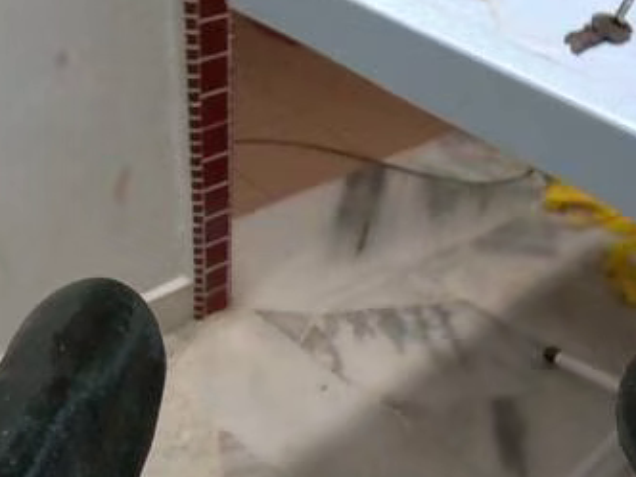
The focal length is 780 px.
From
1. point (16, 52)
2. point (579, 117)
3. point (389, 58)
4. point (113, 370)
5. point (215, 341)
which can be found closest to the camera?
point (113, 370)

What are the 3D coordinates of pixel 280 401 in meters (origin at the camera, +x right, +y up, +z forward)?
(-0.054, -0.232, 1.097)

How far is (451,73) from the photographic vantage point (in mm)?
401

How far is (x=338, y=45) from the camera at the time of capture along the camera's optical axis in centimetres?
45.2

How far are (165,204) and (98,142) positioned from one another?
146mm

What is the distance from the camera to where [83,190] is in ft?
3.261

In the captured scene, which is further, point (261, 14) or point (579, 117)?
point (261, 14)

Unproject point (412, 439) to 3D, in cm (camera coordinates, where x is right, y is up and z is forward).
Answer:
(13.1, -27.9, 105.5)

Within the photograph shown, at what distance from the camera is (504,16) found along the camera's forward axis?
0.431m

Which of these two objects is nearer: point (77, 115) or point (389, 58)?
point (389, 58)

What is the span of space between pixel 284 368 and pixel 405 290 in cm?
28.5

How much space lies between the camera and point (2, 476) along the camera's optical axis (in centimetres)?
6.2

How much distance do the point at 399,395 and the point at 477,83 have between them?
2.600ft

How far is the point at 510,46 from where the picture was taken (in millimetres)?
399

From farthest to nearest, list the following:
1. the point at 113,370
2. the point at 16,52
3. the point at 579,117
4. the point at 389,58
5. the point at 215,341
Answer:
the point at 215,341 → the point at 16,52 → the point at 389,58 → the point at 579,117 → the point at 113,370

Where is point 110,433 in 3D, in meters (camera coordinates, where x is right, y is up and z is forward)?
(-0.022, -0.020, 0.080)

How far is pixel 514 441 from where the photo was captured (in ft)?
3.493

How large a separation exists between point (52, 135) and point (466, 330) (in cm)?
69.0

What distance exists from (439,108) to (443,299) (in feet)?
3.023

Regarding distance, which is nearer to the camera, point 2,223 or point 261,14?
point 261,14

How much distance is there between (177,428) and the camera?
3.421 feet

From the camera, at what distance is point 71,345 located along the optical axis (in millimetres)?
82

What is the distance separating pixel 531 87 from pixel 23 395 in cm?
33.7
